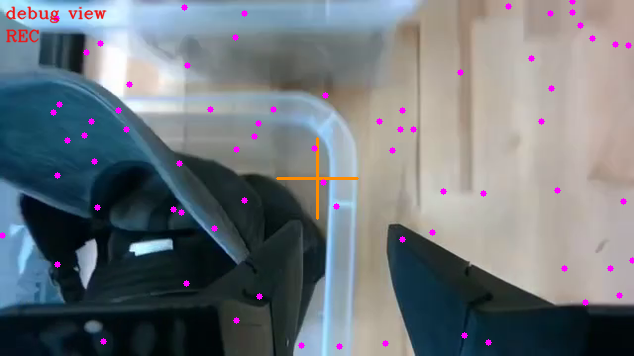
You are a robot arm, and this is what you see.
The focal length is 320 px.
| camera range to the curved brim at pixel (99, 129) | 6.9 inches |
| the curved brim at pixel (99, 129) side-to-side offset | left by 5.2 inches |
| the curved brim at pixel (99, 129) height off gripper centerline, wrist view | up by 0.9 inches |
